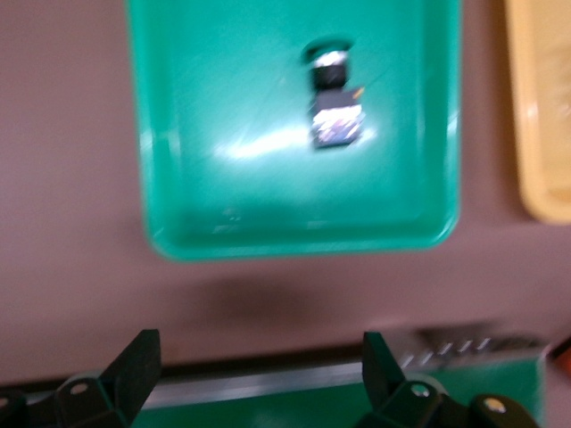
How much distance separates the camera from the spot at column 538, row 72?
roughly 29.1 centimeters
If I'm looking through this camera, how far away is the green tray located at column 223, row 195?
roughly 29.5 centimeters
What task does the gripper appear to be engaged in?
Sorting or picking small parts
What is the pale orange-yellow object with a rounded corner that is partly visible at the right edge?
It appears to be a shallow plastic tray.
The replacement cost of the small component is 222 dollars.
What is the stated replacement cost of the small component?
The stated replacement cost is 222 dollars.
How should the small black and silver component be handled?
Grip it gently by its sides
Of the two, the spot at column 81, row 386 and the spot at column 407, row 139, which is closest to the camera?
the spot at column 81, row 386
How much distance separates the camera from the spot at column 381, row 227?
roughly 29.8 centimeters
